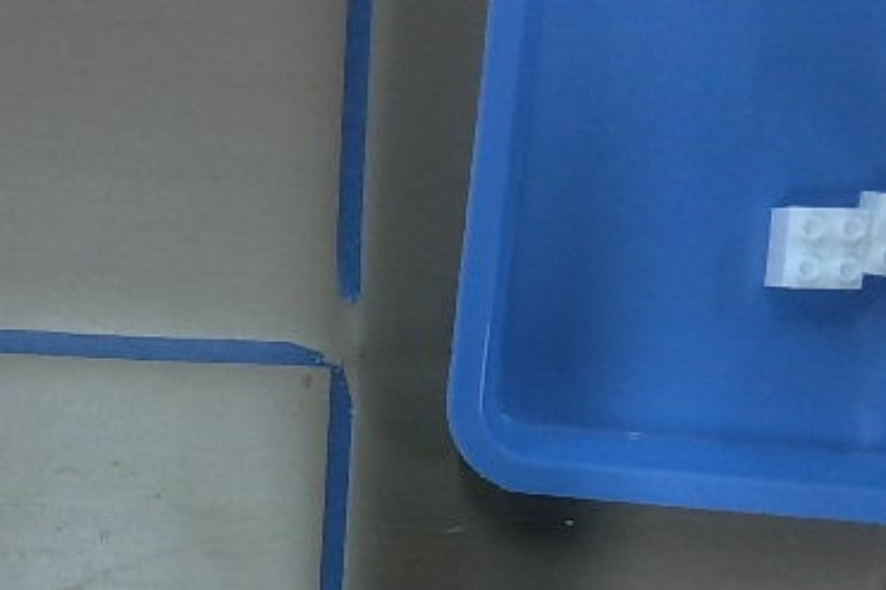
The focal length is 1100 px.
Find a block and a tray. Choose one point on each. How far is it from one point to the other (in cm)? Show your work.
Block: at (817, 247), depth ~ 44.1 cm
Tray: at (722, 44), depth ~ 44.7 cm
Offset in the image plane ~ 9.1 cm
Depth offset = 44.7 - 44.1 = 0.6 cm
Distance = sqrt(offset in the image plane**2 + depth offset**2) = sqrt(9.1**2 + 0.6**2) = 9.1 cm
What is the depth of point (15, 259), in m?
0.47
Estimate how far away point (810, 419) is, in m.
0.47
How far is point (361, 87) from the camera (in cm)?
45.4
